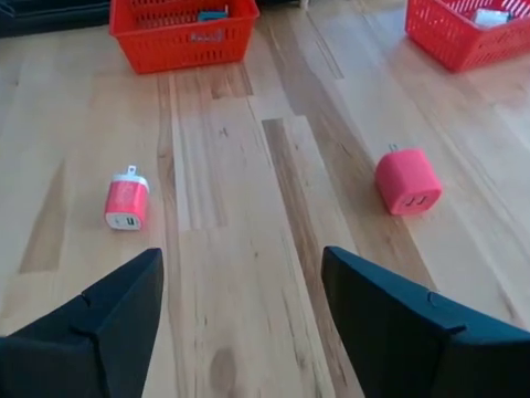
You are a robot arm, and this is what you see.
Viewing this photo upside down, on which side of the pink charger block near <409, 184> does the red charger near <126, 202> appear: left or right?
right

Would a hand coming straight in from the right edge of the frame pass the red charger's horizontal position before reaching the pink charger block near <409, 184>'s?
no

